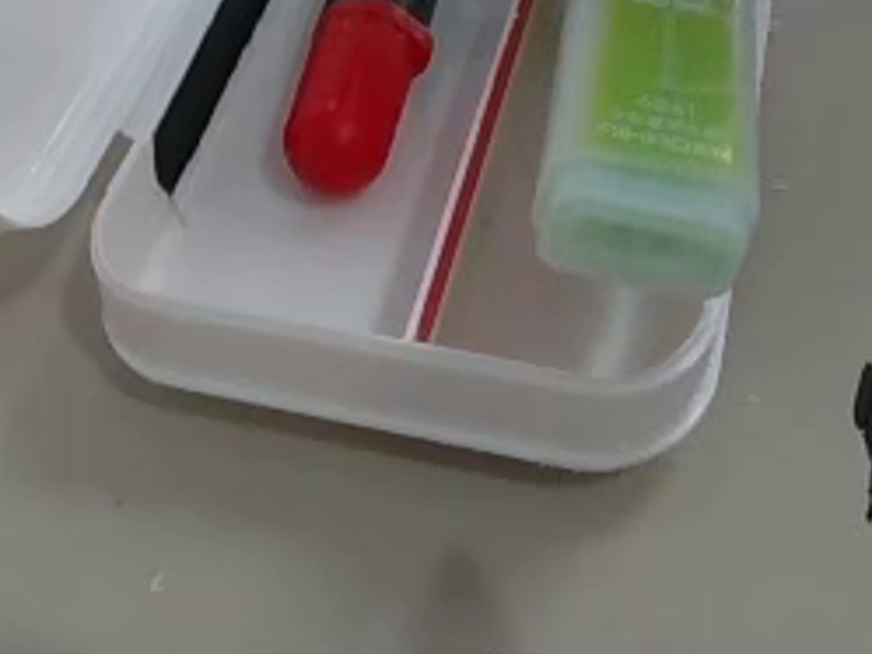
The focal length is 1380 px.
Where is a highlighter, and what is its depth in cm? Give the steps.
Location: (646, 50)
Edge pixels: (567, 14), (754, 44)
Span in pixels = sqrt((754 - 567)^2 + (44 - 14)^2) = 189 px
Real span ≈ 2.5 cm
Distance from the camera = focal length * real span / span in pixels = 1380 * 2.5 / 189 = 18.3 cm
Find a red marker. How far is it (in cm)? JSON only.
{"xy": [383, 1], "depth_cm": 20.1}
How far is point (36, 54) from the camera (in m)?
0.168
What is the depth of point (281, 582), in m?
0.158
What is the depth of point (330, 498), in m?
0.165
